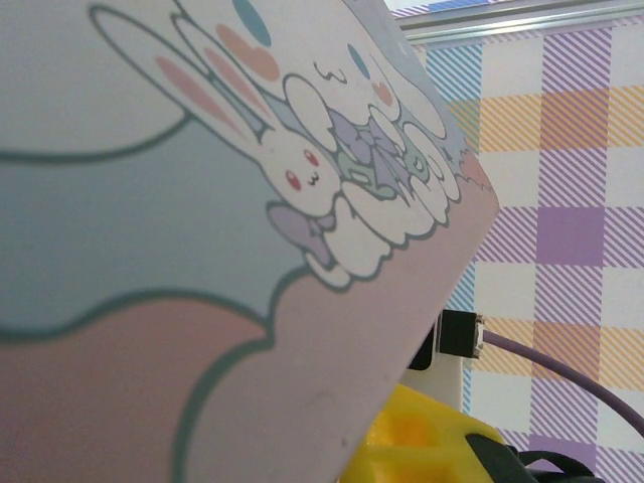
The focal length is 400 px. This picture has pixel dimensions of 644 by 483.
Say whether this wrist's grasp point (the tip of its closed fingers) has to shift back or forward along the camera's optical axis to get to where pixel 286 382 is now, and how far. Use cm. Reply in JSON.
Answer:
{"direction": "back", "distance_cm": 4.3}

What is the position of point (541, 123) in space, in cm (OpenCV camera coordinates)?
(35.2, -18.7, 61.1)

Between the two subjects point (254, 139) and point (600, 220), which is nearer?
point (254, 139)

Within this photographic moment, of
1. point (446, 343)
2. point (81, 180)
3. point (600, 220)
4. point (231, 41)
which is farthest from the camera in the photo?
point (600, 220)

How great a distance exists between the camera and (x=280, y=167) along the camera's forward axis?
0.063 metres

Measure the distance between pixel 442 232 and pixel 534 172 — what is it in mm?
616

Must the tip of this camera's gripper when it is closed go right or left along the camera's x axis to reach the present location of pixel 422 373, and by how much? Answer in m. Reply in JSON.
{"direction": "right", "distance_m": 0.052}

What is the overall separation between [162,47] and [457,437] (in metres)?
0.073

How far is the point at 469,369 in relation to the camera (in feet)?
2.097

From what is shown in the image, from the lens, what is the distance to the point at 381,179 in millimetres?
82

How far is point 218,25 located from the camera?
0.212ft

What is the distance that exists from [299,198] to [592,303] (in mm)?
674

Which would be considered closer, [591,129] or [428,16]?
[591,129]

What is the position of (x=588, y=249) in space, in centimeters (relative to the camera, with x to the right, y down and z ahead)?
(40.8, 0.9, 58.7)

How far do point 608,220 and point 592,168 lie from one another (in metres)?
0.082

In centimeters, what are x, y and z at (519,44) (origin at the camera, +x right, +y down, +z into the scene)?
(32.4, -31.5, 62.3)

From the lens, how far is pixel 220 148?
0.056m

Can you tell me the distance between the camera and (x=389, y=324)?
0.222 ft

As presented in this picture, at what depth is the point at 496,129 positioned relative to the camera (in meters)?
0.633

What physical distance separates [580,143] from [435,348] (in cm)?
56.1

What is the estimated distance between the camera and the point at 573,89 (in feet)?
1.960

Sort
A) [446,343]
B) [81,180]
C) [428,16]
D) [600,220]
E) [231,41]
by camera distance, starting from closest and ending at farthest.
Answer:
[81,180]
[231,41]
[446,343]
[600,220]
[428,16]

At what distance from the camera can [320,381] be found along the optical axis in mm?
53

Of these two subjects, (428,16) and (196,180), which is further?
(428,16)

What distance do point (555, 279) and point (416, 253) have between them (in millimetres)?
627

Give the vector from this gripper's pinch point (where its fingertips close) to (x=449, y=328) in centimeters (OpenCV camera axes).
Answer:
(6.6, 0.8, 10.6)

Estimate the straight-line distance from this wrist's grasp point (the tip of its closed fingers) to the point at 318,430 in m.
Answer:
0.044
